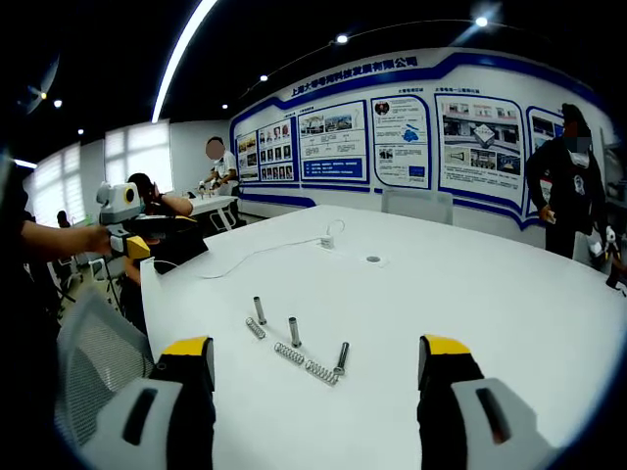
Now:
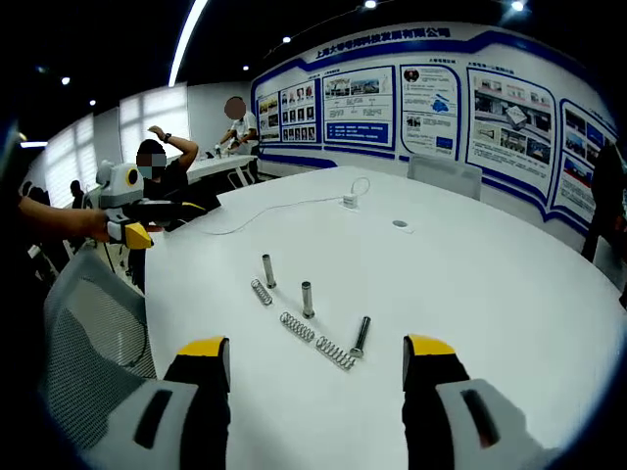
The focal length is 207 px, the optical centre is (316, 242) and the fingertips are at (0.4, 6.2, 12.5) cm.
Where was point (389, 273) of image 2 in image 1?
[364, 305]
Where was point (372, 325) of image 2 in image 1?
[350, 349]
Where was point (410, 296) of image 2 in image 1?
[384, 322]
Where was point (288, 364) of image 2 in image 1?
[284, 384]
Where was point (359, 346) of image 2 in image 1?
[340, 365]
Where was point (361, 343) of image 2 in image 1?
[343, 363]
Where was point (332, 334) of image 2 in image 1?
[318, 358]
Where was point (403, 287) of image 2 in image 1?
[377, 315]
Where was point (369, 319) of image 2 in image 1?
[348, 344]
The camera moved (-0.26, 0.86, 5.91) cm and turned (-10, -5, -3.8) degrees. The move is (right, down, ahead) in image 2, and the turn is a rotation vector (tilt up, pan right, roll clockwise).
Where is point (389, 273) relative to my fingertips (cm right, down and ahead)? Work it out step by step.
Same point in image 1: (364, 305)
Lens distortion: too large to triangulate
Depth by eye ≈ 34.6 cm
Right of the camera ≈ 12.8 cm
Down from the camera ≈ 5.5 cm
Offset = (right, down, depth) - fingertips = (12.8, 5.5, 34.6) - (0.4, 6.2, 12.5) = (12.4, -0.7, 22.1) cm
Between the fingers? no
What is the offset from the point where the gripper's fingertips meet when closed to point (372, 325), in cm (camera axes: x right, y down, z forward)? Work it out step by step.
Same point in image 1: (350, 349)
Lens distortion: too large to triangulate
Depth by eye ≈ 25.5 cm
Right of the camera ≈ 7.4 cm
Down from the camera ≈ 11.2 cm
Offset = (right, down, depth) - fingertips = (7.4, 11.2, 25.5) - (0.4, 6.2, 12.5) = (7.0, 5.0, 13.0) cm
Between the fingers? no
